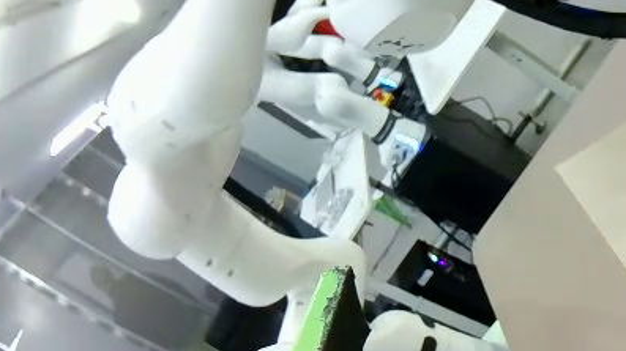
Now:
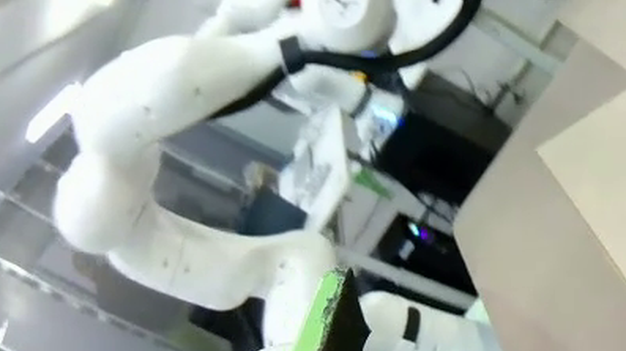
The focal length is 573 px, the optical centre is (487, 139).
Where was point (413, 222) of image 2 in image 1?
[433, 250]
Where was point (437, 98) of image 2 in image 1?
[459, 125]
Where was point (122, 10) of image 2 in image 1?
[148, 28]
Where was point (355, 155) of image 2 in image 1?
[377, 182]
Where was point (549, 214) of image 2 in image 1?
[567, 234]
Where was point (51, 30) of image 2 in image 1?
[77, 45]
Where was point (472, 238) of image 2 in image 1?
[491, 258]
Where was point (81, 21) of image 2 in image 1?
[106, 38]
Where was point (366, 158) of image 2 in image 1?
[388, 184]
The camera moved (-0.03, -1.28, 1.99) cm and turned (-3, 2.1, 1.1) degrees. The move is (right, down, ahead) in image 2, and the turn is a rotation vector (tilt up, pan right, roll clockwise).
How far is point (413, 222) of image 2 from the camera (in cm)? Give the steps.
Match in image 1: (433, 250)
Lens distortion: small
With the camera's turn undone = (433, 250) rotated by (3, -2.1, -1.1) degrees = (414, 221)
Parallax in x = 414 − 413 = 1 px, too small to triangulate
Depth ≈ 223.6 cm
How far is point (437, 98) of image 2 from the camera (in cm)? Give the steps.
Match in image 1: (459, 125)
Lens distortion: small
With the camera's turn undone = (459, 125) rotated by (3, -2.1, -1.1) degrees = (437, 96)
Parallax in y = 96 − 98 = -2 px, too small to triangulate
Depth ≈ 217.9 cm
